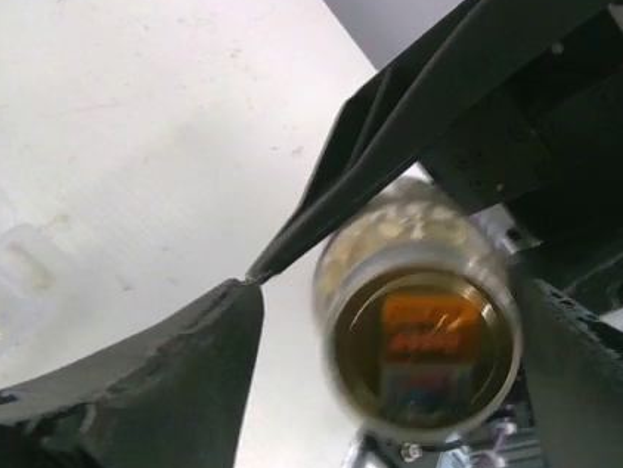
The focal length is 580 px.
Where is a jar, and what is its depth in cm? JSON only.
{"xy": [414, 304], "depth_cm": 11.2}
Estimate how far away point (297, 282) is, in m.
0.427
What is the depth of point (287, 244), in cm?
15.3
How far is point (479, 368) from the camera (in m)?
0.116
